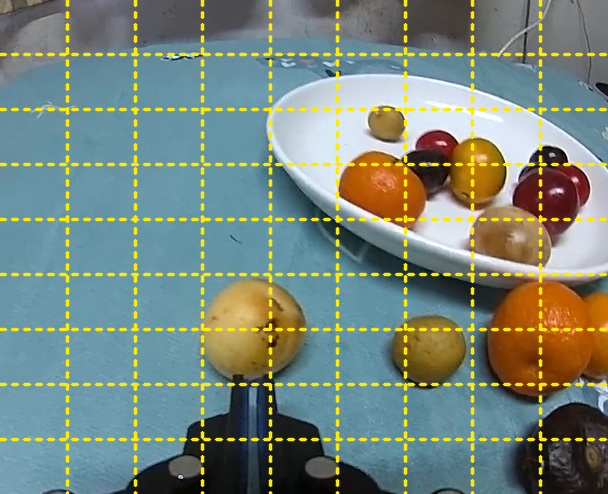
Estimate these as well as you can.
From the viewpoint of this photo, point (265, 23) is 91.6 centimetres away.
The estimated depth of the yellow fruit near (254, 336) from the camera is 13.4 centimetres.
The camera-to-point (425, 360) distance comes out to 14.3 centimetres.
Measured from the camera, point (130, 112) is 32.7 centimetres away.
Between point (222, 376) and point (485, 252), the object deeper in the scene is point (485, 252).
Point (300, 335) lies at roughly 14.7 centimetres from the camera.
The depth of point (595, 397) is 14.6 centimetres.
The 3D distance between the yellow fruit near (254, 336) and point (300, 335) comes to 2.0 centimetres.
